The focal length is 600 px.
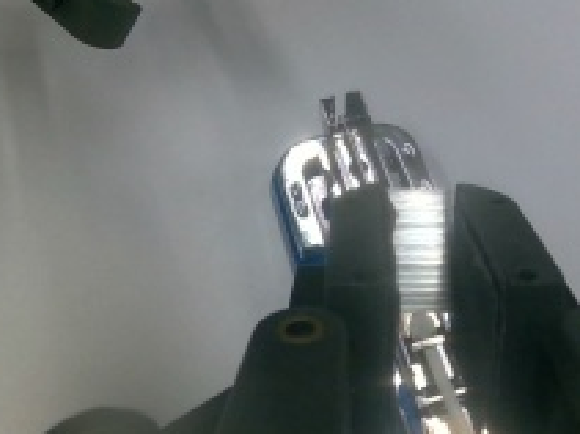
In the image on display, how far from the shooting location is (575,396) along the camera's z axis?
6.0 cm

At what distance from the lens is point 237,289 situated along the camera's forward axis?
0.213 meters

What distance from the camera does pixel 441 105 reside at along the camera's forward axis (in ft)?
0.813

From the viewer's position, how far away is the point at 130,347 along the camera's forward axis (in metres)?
0.207

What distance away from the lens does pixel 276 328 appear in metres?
0.070

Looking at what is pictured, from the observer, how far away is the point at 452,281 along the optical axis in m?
0.091

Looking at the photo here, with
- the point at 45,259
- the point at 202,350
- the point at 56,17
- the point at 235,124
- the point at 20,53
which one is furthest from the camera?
the point at 20,53

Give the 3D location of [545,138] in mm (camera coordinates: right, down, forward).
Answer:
(105, -32, 233)

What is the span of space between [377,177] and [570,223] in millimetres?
78

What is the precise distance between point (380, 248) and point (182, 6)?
0.248 m

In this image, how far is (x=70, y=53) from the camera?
28.6cm

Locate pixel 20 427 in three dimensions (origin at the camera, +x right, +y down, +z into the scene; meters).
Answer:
(-0.082, 0.065, 0.197)

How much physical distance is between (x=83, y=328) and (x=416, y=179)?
0.124 meters

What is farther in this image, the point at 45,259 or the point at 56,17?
the point at 45,259

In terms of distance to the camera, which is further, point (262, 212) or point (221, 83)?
point (221, 83)

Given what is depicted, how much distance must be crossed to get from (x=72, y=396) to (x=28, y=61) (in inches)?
6.38

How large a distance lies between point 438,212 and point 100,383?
0.477 ft

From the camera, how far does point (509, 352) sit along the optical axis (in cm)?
7.3

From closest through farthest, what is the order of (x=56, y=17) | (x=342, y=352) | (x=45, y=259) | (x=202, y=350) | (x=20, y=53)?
(x=342, y=352)
(x=56, y=17)
(x=202, y=350)
(x=45, y=259)
(x=20, y=53)

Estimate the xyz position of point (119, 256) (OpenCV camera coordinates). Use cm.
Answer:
(-6.1, 1.4, 22.6)

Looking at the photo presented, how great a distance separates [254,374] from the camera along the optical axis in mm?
63

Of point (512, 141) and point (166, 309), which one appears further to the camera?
point (512, 141)

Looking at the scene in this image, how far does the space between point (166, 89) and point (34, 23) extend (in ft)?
0.276
